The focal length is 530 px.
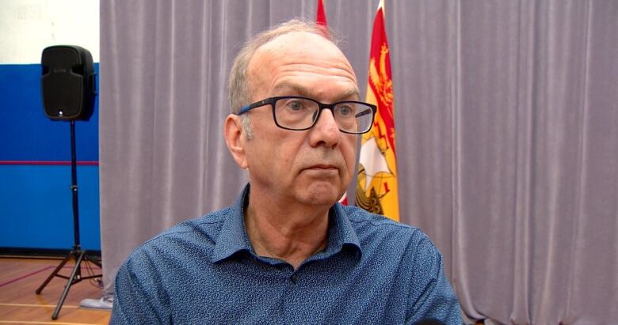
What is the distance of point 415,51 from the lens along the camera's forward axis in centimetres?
319

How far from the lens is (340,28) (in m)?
3.28

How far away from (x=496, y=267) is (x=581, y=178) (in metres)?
0.70

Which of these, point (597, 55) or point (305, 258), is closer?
point (305, 258)

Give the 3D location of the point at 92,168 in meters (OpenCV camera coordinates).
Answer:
(-1.92, 0.05, 4.65)

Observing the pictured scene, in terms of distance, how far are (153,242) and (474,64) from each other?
2514 millimetres

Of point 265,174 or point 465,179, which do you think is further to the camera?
point 465,179

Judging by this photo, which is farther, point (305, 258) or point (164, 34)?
point (164, 34)

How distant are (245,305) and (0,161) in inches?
182

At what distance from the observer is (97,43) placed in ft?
15.4

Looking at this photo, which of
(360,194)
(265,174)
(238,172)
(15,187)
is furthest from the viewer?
(15,187)

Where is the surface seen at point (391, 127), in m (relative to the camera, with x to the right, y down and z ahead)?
(0.44, -0.19, 2.82)

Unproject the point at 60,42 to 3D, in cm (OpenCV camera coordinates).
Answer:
(-224, -109, 474)

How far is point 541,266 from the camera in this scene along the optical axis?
304 cm

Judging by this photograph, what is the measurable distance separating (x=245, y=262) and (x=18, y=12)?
188 inches

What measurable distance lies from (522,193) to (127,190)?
255 centimetres

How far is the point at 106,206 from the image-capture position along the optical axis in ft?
11.8

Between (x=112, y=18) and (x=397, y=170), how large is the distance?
2176 millimetres

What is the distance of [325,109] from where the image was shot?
1060 millimetres

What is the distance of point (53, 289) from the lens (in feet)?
12.3

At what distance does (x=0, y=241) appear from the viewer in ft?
15.8

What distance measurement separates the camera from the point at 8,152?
4.77 meters

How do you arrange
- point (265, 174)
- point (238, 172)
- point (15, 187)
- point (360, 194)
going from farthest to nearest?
point (15, 187), point (238, 172), point (360, 194), point (265, 174)
